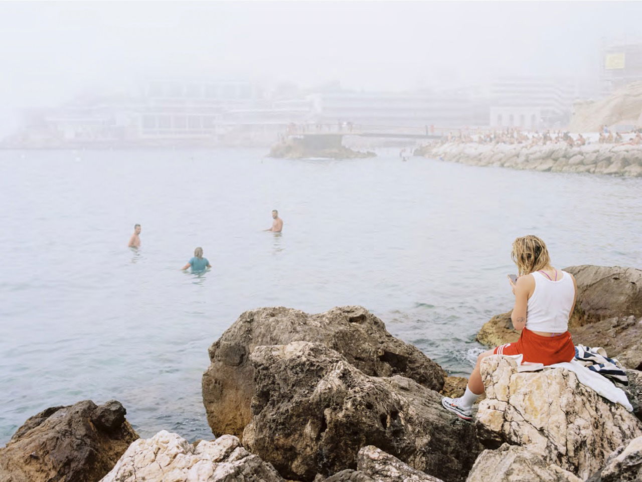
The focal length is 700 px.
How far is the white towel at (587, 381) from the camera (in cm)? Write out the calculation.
Endpoints: (548, 365), (632, 411)
Real span ≈ 41.7 cm
Span in the image = √((632 - 548)² + (411 - 365)²) = 96 px
Depth = focal length × real span / span in the image = 700 × 41.7 / 96 = 304.1 cm
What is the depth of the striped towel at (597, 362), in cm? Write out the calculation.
Endpoints: (574, 348), (626, 374)
Real span ≈ 27.1 cm
Span in the image = √((626 - 574)² + (374 - 348)²) = 58 px
Depth = focal length × real span / span in the image = 700 × 27.1 / 58 = 327.1 cm
